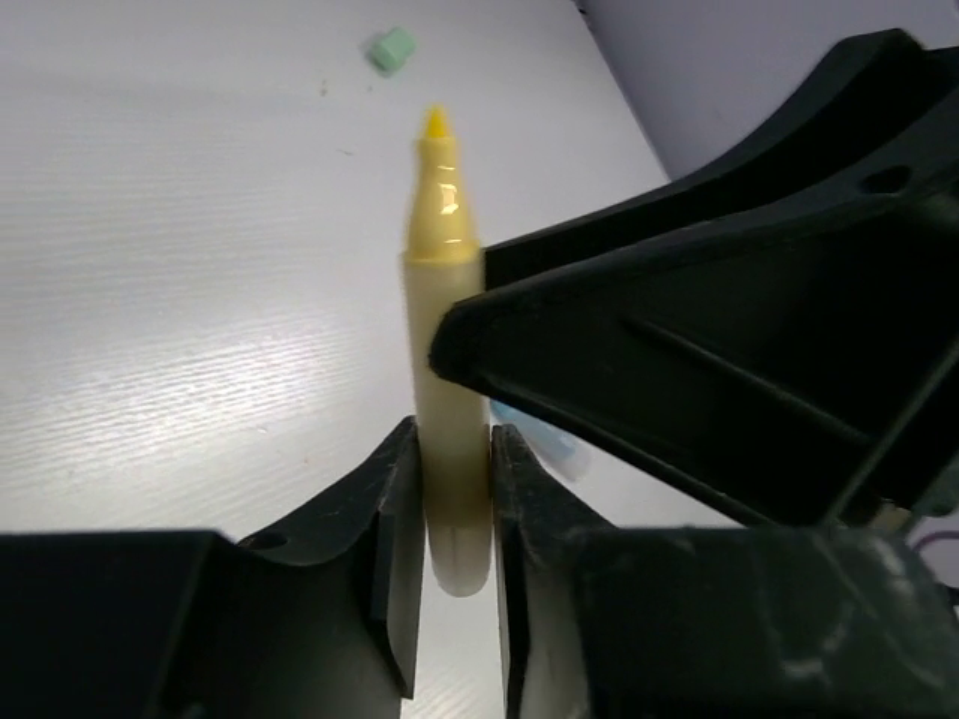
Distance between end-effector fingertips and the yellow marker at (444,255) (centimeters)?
5.7cm

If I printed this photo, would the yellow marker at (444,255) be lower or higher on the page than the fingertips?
higher

